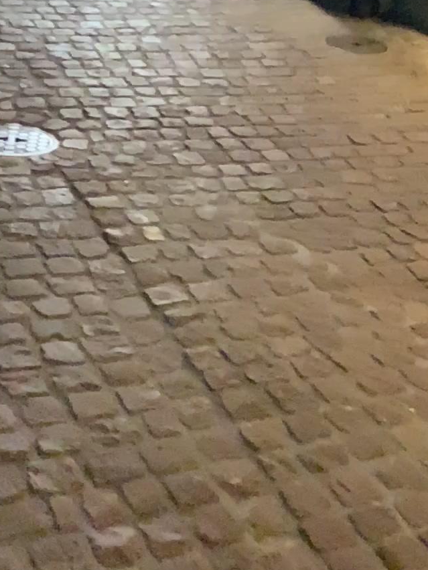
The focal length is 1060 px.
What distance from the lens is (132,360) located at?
7.92 ft

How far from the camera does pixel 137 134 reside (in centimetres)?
367

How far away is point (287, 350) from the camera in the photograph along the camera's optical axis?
8.26 feet

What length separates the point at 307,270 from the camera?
2.91 metres

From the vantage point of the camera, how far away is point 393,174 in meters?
3.61

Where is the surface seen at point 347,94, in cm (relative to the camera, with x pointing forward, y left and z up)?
(427, -54, 77)

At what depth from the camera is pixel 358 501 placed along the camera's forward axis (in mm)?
2056

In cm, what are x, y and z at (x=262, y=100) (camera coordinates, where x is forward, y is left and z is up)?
(412, -19, 72)

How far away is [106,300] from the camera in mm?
2641

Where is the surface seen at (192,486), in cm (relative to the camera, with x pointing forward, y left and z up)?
(206, 4, -39)

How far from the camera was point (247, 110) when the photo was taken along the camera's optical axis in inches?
158

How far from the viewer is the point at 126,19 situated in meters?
4.78

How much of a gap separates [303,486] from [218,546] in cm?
25
